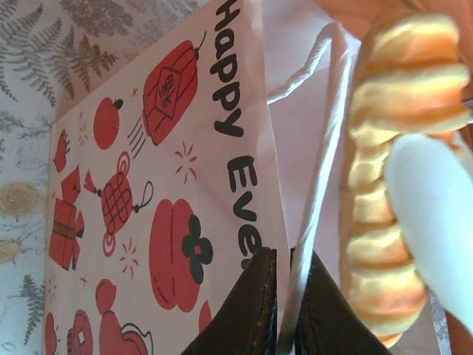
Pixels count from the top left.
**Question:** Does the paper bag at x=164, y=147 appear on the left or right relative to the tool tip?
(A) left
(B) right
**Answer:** (A) left

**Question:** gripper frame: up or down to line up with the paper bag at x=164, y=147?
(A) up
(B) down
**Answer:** (B) down

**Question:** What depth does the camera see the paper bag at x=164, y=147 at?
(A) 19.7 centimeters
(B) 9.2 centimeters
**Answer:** (A) 19.7 centimeters

